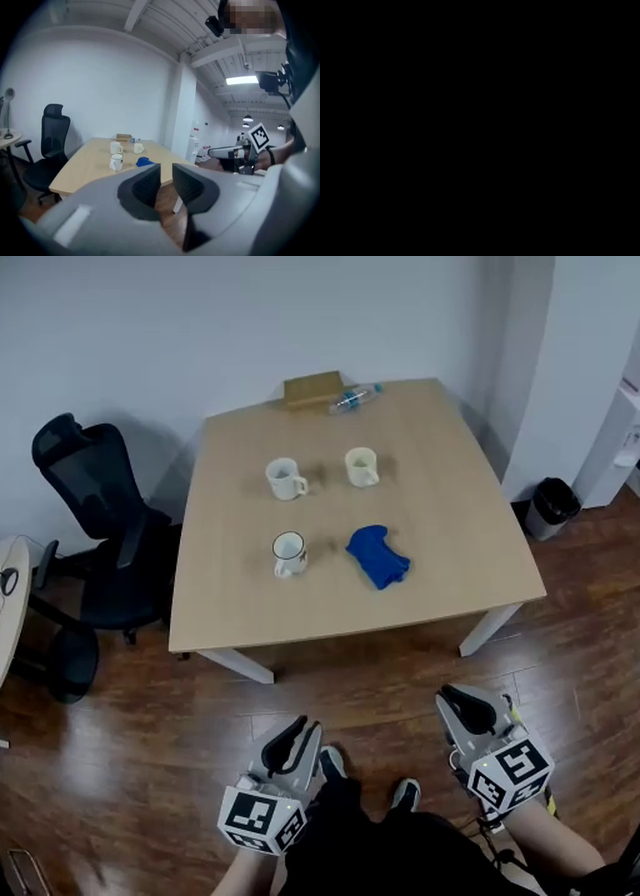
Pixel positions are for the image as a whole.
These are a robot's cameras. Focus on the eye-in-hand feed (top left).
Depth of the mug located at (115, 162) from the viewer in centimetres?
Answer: 38.6 centimeters
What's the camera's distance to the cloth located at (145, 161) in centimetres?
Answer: 48.5 centimeters
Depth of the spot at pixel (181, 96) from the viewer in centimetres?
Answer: 140.2 centimeters
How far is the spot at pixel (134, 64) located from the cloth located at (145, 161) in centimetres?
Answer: 148.9 centimeters
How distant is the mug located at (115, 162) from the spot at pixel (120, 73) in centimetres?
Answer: 128.3 centimeters
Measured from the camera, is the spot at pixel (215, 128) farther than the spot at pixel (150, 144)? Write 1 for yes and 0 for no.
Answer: 1
